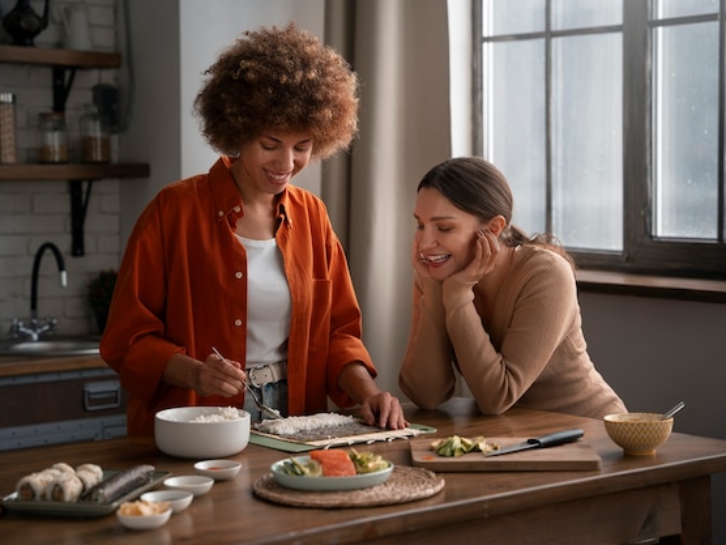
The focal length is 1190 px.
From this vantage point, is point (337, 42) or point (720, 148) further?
point (337, 42)

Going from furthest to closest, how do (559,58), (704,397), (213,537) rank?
(559,58) → (704,397) → (213,537)

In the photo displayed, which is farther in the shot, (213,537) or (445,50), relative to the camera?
(445,50)

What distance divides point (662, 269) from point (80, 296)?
2.11m

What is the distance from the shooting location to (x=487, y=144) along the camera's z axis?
4250 millimetres

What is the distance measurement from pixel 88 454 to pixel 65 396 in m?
1.74

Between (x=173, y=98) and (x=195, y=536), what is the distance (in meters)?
2.71

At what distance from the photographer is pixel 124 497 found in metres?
1.81

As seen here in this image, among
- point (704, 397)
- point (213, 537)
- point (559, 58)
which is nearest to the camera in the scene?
point (213, 537)

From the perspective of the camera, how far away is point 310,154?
2723 millimetres

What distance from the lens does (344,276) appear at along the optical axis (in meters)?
2.89

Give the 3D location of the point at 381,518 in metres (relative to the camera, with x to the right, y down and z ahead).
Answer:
(0.03, 0.36, 1.76)

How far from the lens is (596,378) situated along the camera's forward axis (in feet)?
8.94

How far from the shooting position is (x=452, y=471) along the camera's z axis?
2035 millimetres

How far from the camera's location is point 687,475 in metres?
2.11

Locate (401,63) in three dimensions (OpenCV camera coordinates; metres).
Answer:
(0.13, -0.72, 4.12)

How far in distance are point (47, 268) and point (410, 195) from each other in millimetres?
1357

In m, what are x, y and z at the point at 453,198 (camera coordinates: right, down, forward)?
(0.20, -0.16, 2.64)

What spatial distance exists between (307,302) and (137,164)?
1786mm

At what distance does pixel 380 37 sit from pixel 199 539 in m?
2.70

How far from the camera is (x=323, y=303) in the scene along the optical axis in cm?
280

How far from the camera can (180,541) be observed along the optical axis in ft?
5.37
